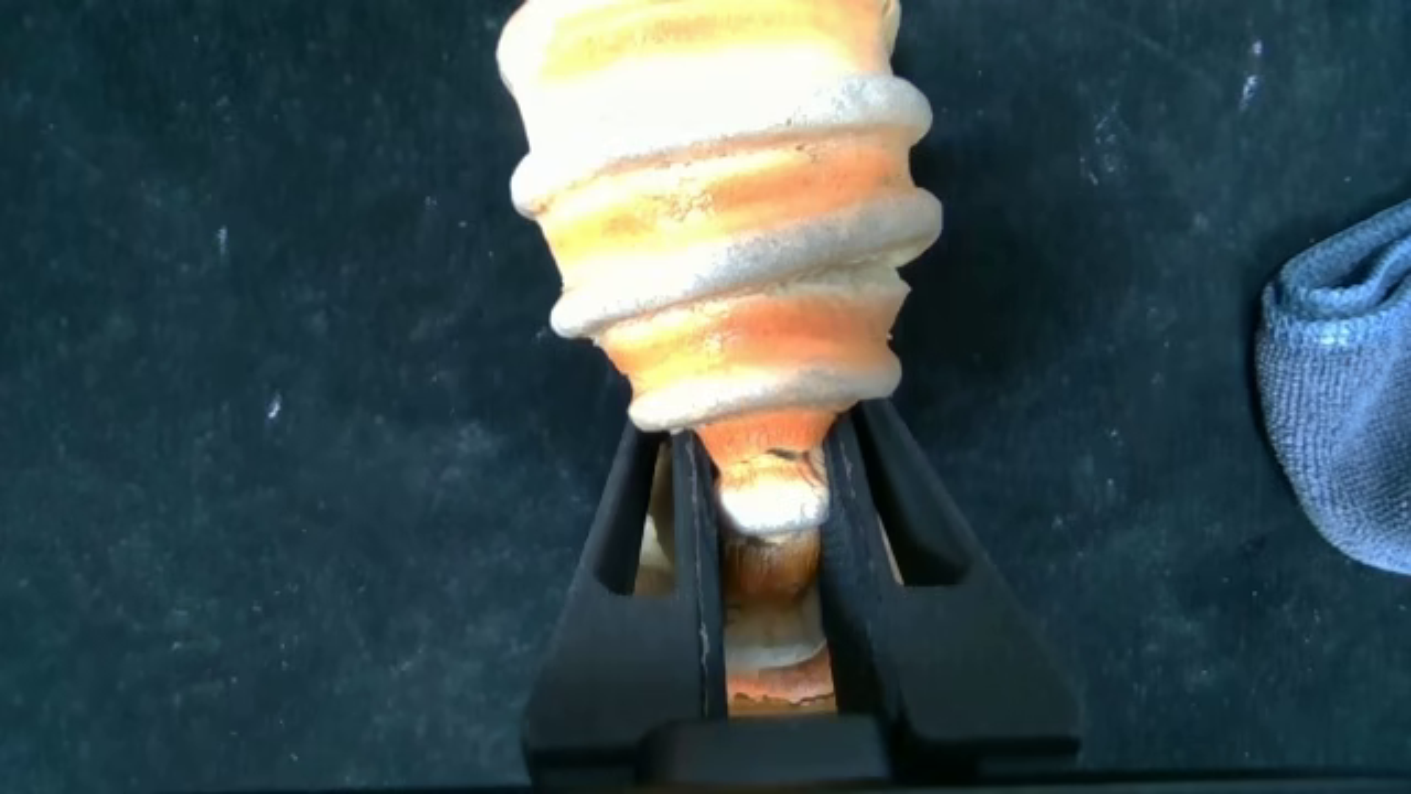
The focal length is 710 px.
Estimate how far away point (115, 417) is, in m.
0.116
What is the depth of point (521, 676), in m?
0.136
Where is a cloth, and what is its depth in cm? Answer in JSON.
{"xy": [1345, 378], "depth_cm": 13.0}
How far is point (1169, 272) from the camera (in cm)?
13.1
